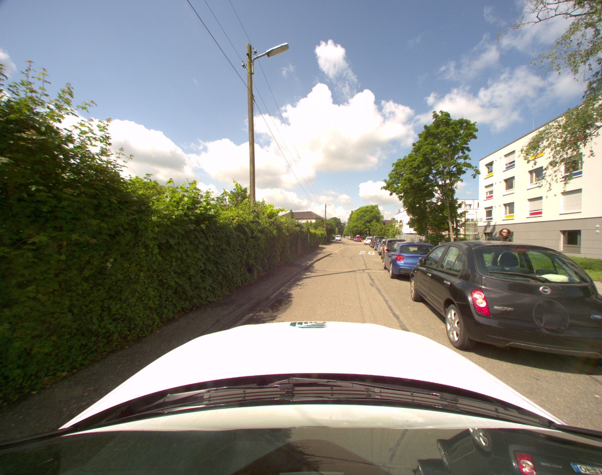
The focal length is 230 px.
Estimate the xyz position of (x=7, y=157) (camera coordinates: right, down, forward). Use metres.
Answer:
(-2.69, -0.71, 2.03)

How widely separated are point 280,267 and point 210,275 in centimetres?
538

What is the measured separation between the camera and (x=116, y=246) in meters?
2.91

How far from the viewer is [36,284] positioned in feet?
7.31

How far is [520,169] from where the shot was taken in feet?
78.0

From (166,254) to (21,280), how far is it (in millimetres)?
1796

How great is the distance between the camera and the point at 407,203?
27.9 meters

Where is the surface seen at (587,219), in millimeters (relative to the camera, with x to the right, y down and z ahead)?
(21547, -1288, 17211)

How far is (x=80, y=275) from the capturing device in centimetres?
253

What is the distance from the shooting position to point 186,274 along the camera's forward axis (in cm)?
427

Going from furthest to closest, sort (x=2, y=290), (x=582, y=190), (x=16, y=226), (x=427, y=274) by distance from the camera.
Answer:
(x=582, y=190)
(x=427, y=274)
(x=16, y=226)
(x=2, y=290)

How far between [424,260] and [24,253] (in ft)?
19.7

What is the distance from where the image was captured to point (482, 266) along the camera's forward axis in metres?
3.08

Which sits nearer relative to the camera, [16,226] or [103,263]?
[16,226]

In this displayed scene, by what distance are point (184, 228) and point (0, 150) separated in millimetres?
2016

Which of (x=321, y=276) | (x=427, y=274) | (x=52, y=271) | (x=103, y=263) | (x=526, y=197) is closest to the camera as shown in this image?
(x=52, y=271)

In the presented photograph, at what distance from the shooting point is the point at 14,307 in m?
2.03

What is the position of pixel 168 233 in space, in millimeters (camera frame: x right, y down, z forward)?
(-2343, -39, 3863)

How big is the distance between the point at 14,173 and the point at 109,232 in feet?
3.18

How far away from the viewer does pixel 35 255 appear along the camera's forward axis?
7.10ft

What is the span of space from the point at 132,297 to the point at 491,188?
3702 cm

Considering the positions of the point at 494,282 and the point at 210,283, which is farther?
the point at 210,283

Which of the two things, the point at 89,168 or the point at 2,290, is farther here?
the point at 89,168
